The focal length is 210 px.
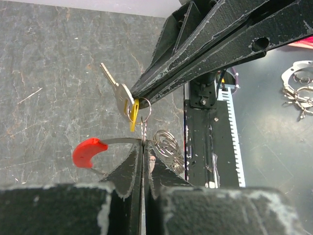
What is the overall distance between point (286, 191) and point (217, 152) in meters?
0.163

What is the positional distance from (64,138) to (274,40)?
17.76 inches

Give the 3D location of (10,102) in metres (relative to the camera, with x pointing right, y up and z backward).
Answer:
(-0.357, 0.036, -0.495)

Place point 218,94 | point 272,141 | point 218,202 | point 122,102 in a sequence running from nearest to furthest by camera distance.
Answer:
point 218,202, point 122,102, point 272,141, point 218,94

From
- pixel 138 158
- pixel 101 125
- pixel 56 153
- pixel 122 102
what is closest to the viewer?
pixel 138 158

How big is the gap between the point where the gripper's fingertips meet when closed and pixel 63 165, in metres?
0.353

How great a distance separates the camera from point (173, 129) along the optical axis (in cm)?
51.3

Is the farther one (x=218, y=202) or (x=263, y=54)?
(x=263, y=54)

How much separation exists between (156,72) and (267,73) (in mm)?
624

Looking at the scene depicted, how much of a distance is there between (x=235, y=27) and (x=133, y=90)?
0.068 m

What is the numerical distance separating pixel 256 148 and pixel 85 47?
538 millimetres

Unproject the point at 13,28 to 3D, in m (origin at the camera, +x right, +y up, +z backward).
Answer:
(-0.440, 0.274, -0.623)

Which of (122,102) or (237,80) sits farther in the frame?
(237,80)

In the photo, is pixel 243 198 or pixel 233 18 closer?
pixel 243 198

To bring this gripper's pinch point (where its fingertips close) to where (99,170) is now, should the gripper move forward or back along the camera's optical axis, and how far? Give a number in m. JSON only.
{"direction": "forward", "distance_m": 0.293}

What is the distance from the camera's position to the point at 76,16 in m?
0.682

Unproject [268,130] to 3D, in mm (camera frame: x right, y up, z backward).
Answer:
(281, -32, -543)

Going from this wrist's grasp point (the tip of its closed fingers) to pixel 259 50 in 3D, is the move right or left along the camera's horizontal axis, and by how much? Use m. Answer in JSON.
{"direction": "right", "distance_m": 0.068}

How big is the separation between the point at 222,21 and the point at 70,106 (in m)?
0.465

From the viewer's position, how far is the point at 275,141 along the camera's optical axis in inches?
20.77

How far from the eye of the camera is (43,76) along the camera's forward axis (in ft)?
1.791

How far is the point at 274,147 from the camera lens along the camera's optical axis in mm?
518

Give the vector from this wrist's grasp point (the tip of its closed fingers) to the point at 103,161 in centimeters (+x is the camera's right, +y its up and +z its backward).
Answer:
(-10.5, -7.6, -30.4)

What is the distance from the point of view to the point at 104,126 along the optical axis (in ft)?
1.619

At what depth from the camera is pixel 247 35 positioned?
11.9 centimetres

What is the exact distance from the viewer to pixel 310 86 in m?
0.626

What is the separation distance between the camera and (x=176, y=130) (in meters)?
0.513
